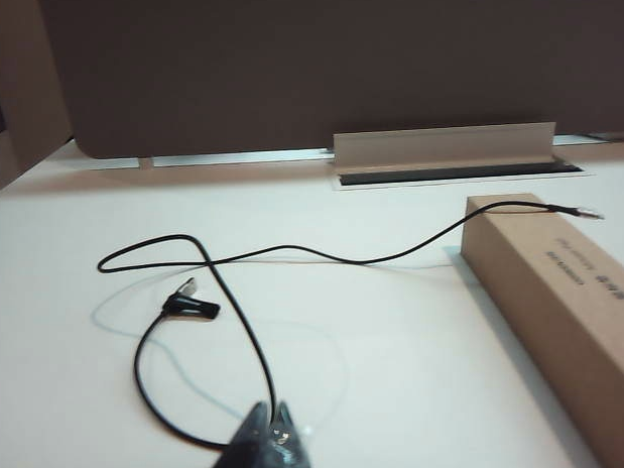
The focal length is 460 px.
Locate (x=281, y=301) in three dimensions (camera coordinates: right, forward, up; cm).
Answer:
(-2.7, 41.5, -6.1)

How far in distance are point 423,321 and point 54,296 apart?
340 mm

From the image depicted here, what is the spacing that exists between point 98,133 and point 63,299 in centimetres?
39.7

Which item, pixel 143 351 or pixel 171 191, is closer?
pixel 143 351

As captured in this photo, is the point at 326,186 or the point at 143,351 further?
the point at 326,186

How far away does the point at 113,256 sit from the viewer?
50.0cm

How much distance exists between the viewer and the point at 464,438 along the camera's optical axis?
0.279 m

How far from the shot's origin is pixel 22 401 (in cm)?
31.7

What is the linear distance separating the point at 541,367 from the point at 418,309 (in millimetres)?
106

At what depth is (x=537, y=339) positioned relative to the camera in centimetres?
32.6

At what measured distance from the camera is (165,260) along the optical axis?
490 millimetres

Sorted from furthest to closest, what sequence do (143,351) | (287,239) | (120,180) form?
(120,180), (287,239), (143,351)

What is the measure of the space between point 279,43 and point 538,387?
22.98 inches

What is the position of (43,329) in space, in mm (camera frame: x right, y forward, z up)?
(-226, 390, -80)

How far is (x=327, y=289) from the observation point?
429 mm

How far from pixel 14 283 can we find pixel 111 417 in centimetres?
23.4

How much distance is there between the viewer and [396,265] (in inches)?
18.26

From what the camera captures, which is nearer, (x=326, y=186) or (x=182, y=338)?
(x=182, y=338)

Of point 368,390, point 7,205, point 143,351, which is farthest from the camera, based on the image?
point 7,205

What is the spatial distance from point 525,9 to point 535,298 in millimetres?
555

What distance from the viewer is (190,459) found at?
27.2cm

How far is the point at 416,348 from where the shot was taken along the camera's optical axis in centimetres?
35.2

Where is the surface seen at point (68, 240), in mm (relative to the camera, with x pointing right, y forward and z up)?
(-285, 539, -8)
